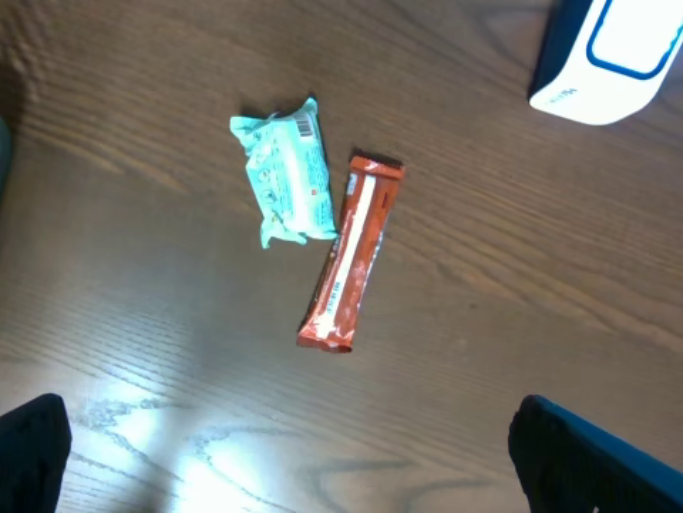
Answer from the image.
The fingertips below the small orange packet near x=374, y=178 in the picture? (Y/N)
Y.
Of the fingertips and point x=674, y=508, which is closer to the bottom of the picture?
Point x=674, y=508 is closer to the bottom edge than the fingertips.
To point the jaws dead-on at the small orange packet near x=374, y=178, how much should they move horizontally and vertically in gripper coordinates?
It's 3.1 inches right and 1.9 inches down in the gripper's frame.
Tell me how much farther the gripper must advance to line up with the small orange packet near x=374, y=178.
Roughly 13.2 inches ahead of the tips.
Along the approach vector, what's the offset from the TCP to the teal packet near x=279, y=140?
12.5 inches or so.
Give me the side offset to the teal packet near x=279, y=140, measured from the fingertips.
Something like 0.3 inches left.
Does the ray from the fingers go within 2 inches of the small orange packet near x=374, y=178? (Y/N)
N
